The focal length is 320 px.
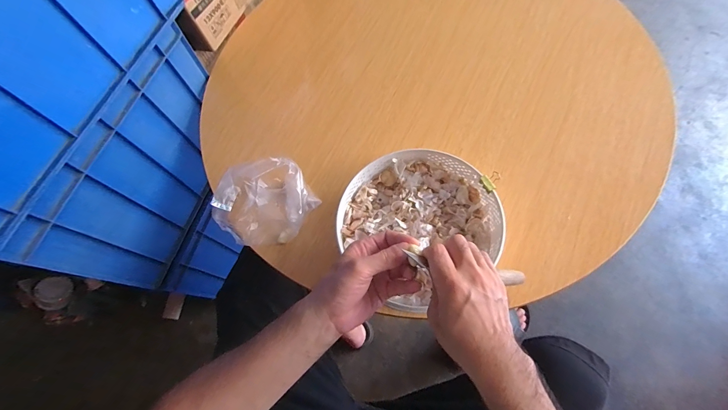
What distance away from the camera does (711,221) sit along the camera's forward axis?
998 mm

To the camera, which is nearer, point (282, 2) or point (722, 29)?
point (282, 2)

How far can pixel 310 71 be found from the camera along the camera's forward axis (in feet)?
2.204

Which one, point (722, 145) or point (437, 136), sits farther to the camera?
point (722, 145)

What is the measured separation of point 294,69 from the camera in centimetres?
68.4

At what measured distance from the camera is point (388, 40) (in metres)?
0.677

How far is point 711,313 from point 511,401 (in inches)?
42.41

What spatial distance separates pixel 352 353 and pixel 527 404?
0.711 metres

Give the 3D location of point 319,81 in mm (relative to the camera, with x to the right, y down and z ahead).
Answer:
(-93, -254, 654)

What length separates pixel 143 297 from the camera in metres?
0.990

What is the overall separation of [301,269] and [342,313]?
19.3cm

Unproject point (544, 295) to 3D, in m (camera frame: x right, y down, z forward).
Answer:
(0.260, 0.131, 0.456)

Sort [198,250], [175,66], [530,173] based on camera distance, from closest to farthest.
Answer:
1. [530,173]
2. [175,66]
3. [198,250]

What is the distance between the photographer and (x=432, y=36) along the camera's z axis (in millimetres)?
670

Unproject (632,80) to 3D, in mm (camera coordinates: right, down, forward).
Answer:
(490, -226, 576)

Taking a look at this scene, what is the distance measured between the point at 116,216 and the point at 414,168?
1.758ft

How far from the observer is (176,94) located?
24.73 inches

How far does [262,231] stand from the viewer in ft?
1.725

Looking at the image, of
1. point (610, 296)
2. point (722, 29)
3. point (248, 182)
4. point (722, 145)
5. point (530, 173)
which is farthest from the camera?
point (722, 29)

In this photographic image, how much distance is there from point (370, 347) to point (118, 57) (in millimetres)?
871

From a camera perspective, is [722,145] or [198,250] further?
[722,145]

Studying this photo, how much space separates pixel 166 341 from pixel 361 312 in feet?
3.051

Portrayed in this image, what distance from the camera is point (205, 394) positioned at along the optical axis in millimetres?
334
